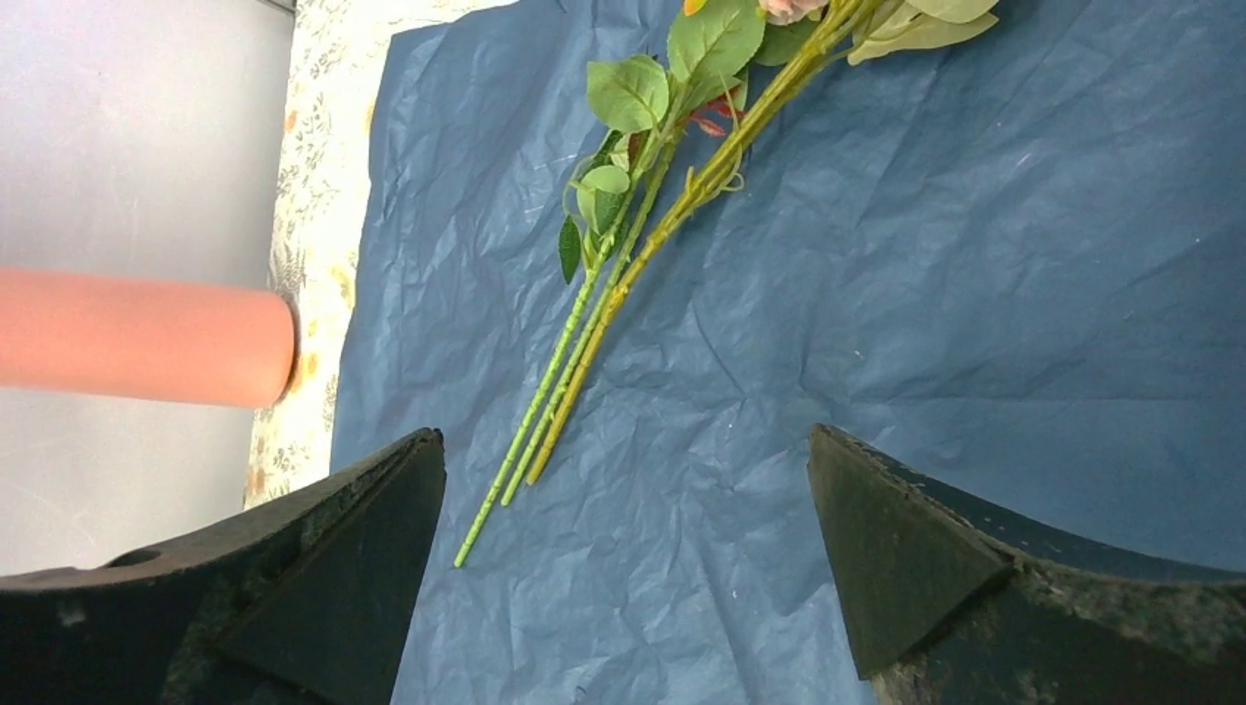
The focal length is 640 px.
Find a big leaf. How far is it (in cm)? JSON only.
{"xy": [629, 91], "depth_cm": 25.6}
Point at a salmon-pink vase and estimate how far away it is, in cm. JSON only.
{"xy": [171, 341], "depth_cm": 56.2}
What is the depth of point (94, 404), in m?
0.690
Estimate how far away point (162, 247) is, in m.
0.717
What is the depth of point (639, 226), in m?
0.304
